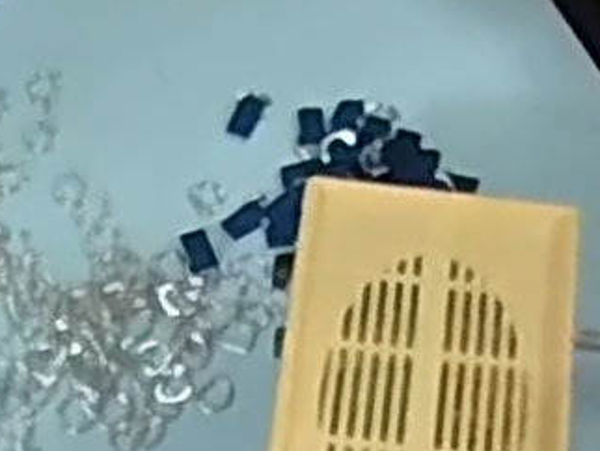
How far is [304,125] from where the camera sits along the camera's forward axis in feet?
2.343

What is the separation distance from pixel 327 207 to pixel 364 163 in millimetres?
145

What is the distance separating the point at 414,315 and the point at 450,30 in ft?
0.775

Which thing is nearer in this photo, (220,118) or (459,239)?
(459,239)

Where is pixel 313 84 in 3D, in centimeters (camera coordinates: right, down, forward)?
(0.7, -7.1, 72.4)

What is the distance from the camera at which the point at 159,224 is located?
2.261ft

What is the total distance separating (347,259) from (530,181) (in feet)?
0.592

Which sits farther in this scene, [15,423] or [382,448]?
[15,423]

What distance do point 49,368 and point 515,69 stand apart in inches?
10.97

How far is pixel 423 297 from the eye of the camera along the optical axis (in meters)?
0.546

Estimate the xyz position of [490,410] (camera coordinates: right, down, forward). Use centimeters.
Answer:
(7.1, 6.9, 52.3)

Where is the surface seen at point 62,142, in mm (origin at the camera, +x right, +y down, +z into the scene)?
(-117, -41, 710)

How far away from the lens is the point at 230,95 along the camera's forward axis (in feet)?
2.373

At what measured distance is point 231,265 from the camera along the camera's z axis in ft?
2.224

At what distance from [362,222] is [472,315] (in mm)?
57

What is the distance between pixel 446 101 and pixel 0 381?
0.259 meters

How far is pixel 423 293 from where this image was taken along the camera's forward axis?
1.795 ft

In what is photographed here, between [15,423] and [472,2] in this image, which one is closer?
[15,423]

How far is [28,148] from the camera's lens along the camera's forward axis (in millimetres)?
708

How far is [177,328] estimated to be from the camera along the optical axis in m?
0.663

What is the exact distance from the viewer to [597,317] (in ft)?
2.191

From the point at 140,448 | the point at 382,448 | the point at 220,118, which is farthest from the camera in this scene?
the point at 220,118

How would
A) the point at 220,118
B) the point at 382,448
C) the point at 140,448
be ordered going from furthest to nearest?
the point at 220,118, the point at 140,448, the point at 382,448
